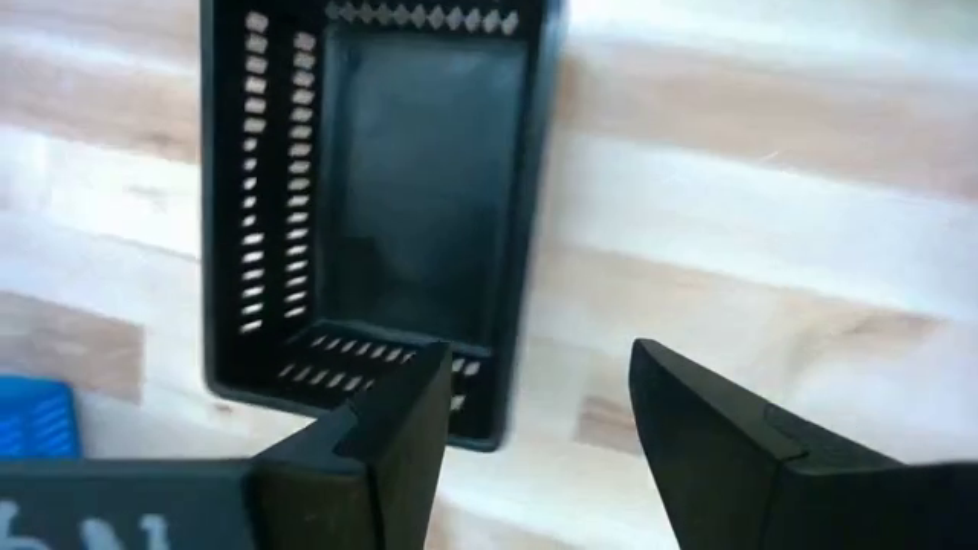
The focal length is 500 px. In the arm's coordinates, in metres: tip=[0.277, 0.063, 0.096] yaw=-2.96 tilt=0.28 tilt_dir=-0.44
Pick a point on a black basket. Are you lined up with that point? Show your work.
Black basket: pixel (378, 100)
Going straight down, the gripper lands at: (575, 270)
Offset right in the picture ≈ -0.086 m
Offset up in the picture ≈ 0.073 m
Picture right, in the arm's axes = (cos(yaw), sin(yaw)) = (cos(-2.96), sin(-2.96)) = (-0.984, -0.181)
Picture up, in the arm's axes = (-sin(yaw), cos(yaw)) = (0.181, -0.984)
Move = offset right × picture right + offset up × picture up = -0.086 × (-0.984, -0.181) + 0.073 × (0.181, -0.984) = (0.098, -0.056) m
Target = tip + move = (0.277, 0.063) + (0.098, -0.056) = (0.375, 0.007) m
Length of the move = √(0.098² + (-0.056)²) = 0.113 m
Lined up (within 0.02 m)? 0.113 ≥ 0.02, so no
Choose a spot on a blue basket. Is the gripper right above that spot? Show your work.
Blue basket: pixel (38, 425)
Going straight down, the gripper lands at: (575, 270)
Offset right in the picture ≈ -0.271 m
Offset up in the picture ≈ -0.087 m
Picture right, in the arm's axes = (cos(yaw), sin(yaw)) = (cos(-2.96), sin(-2.96)) = (-0.984, -0.181)
Picture up, in the arm's axes = (-sin(yaw), cos(yaw)) = (0.181, -0.984)
Move = offset right × picture right + offset up × picture up = -0.271 × (-0.984, -0.181) + (-0.087) × (0.181, -0.984) = (0.251, 0.135) m
Target = tip + move = (0.277, 0.063) + (0.251, 0.135) = (0.528, 0.198) m
Length of the move = √(0.251² + 0.135²) = 0.285 m
Lined up (within 0.02 m)? 0.285 ≥ 0.02, so no
